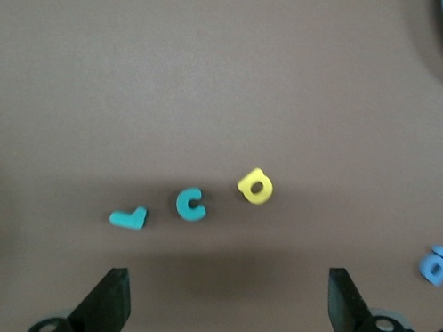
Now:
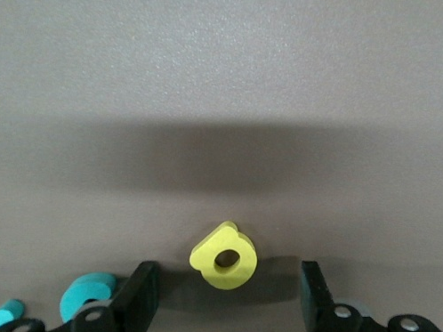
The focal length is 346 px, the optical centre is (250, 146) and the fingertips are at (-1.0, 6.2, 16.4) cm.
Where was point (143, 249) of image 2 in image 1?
[211, 181]
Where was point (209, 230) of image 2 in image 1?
[248, 172]
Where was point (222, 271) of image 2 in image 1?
[254, 194]
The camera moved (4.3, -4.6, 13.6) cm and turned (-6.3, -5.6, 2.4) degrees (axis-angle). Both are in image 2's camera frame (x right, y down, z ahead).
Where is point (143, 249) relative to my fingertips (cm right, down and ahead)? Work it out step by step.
Match in image 1: (211, 181)
Lens distortion: small
With the camera's turn undone = (211, 181) rotated by (6.3, 5.6, -2.4) degrees = (246, 144)
Disparity in y = 144 - 249 = -105 px
Pixels from centre = 144 - 146 = -2 px
Depth = (focal length × move down - pixels from centre × move ahead) / disparity = (346 × (-4.6) - (-2) × 13.6) / (-105) = (-1591.6 - (-27.2)) / (-105) = -1564.4 / (-105) = 14.9 cm
Right of the camera = (x - centre x) × depth / focal length = (143 - 250) × 14.9 / 346 = -4.6 cm
Down from the camera = (y - centre y) × depth / focal length = (249 - 146) × 14.9 / 346 = 4.4 cm
Offset = (right, down, depth) - fingertips = (-4.6, 4.4, 14.9) - (-1.0, 6.2, 16.4) = (-3.6, -1.8, -1.5) cm
Would closing now pinch that exact spot? no
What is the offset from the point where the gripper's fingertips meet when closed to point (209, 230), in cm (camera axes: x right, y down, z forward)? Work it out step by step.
Match in image 1: (248, 172)
Lens distortion: small
With the camera's turn undone = (248, 172) rotated by (6.3, 5.6, -2.4) degrees = (282, 133)
Disparity in y = 133 - 230 = -97 px
Pixels from centre = 133 - 146 = -13 px
Depth = (focal length × move down - pixels from centre × move ahead) / disparity = (346 × (-4.6) - (-13) × 13.6) / (-97) = (-1591.6 - (-176.8)) / (-97) = -1414.8 / (-97) = 14.6 cm
Right of the camera = (x - centre x) × depth / focal length = (209 - 250) × 14.6 / 346 = -1.7 cm
Down from the camera = (y - centre y) × depth / focal length = (230 - 146) × 14.6 / 346 = 3.5 cm
Offset = (right, down, depth) - fingertips = (-1.7, 3.5, 14.6) - (-1.0, 6.2, 16.4) = (-0.7, -2.7, -1.8) cm
Would closing now pinch that exact spot? no
